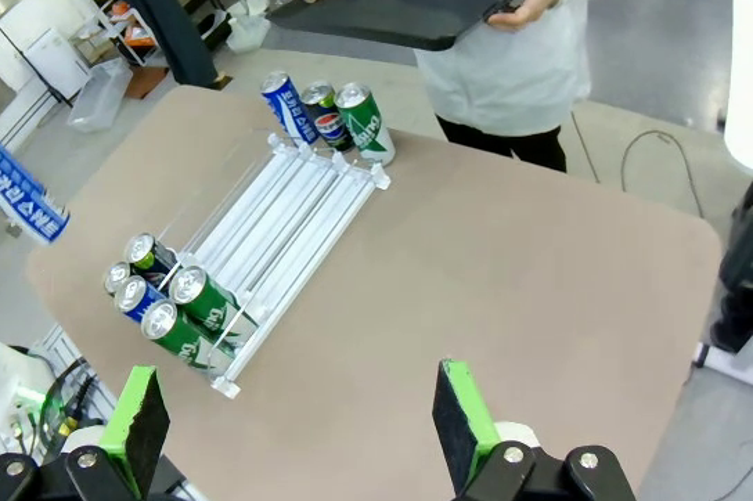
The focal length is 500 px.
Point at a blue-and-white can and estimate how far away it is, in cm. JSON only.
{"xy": [277, 89], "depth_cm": 76.9}
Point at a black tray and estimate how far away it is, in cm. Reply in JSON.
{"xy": [418, 3], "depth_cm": 63.6}
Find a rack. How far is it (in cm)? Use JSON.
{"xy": [265, 223], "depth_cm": 77.7}
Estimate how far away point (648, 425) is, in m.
0.398
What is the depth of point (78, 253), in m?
0.966
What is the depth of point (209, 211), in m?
0.863
